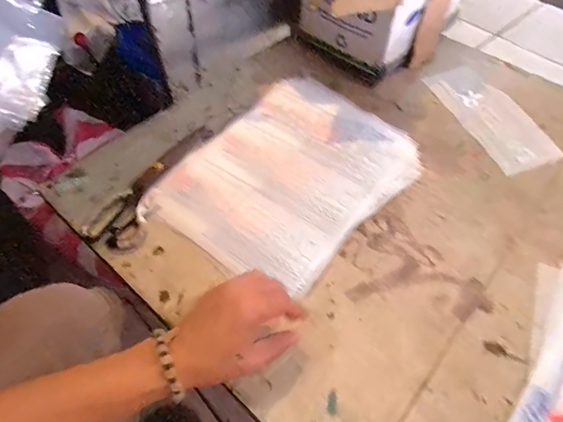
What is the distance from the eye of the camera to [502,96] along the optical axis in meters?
0.70

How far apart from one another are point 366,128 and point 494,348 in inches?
14.59

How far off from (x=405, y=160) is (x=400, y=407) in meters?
0.36

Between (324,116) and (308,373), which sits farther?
(324,116)

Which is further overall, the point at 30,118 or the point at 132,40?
the point at 132,40

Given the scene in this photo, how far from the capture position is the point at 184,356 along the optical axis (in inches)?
13.46

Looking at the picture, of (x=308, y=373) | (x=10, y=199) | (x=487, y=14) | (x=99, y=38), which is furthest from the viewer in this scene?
(x=487, y=14)

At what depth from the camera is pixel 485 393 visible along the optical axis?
1.361 ft

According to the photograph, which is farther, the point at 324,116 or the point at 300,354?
the point at 324,116

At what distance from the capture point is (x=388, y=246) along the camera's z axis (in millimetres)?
532

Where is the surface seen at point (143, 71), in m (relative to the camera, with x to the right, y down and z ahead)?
(-0.457, -0.461, 1.291)

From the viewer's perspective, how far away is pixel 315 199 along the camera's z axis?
56.2cm

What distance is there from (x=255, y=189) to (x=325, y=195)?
0.336 feet

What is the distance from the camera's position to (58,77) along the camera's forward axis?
112.2 centimetres

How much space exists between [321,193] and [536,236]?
0.30 m

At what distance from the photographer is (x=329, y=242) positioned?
519 millimetres

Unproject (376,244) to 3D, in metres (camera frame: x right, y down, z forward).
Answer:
(0.129, 0.045, 0.531)

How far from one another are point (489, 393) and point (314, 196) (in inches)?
12.33

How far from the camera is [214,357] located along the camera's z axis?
34.5 cm

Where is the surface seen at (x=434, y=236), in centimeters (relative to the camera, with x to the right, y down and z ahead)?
(21.3, 3.6, 54.3)

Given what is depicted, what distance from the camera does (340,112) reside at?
66.1 cm

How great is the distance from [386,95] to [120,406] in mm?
607

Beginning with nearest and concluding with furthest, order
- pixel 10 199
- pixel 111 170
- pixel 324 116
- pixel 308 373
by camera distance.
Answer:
1. pixel 308 373
2. pixel 111 170
3. pixel 324 116
4. pixel 10 199
